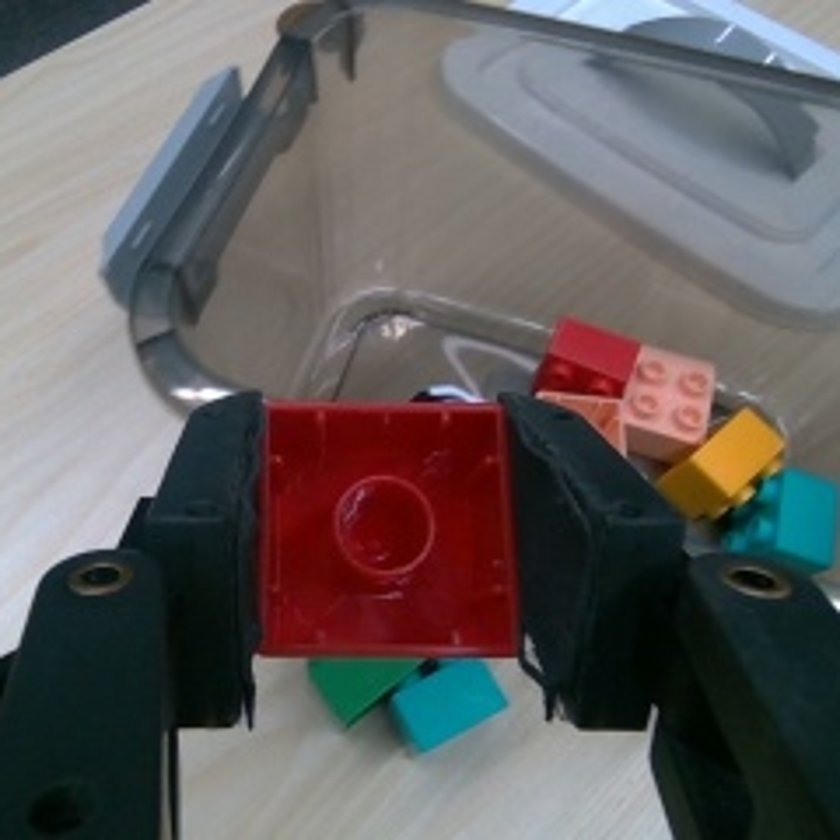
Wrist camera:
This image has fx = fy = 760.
End to end, the small teal brick near 453,698 spans about 3.2 centimeters.
The small teal brick near 453,698 is approximately 1.9 centimeters in width.
The camera depth at the green brick near 355,680 is 23.8 centimeters.
